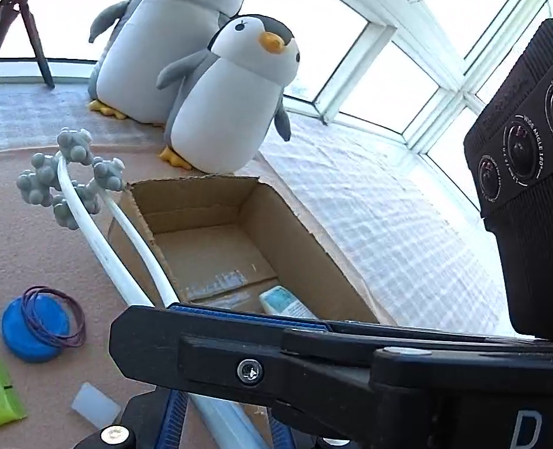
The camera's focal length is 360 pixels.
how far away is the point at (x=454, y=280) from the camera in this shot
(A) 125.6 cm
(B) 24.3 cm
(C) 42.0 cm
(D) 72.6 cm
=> D
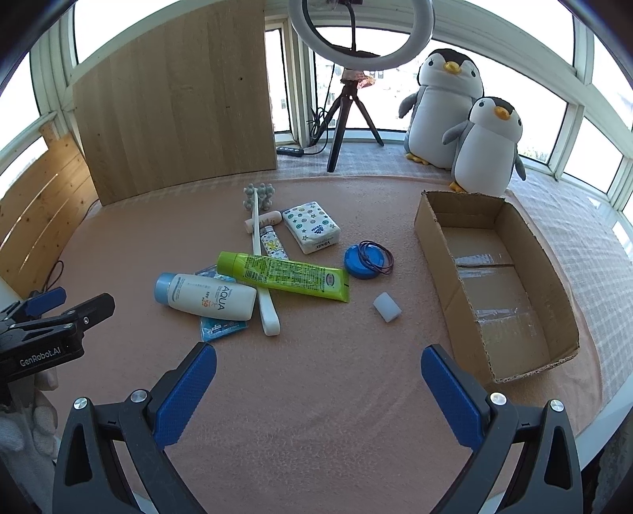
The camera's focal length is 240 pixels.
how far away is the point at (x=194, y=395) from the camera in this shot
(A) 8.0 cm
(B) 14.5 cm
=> A
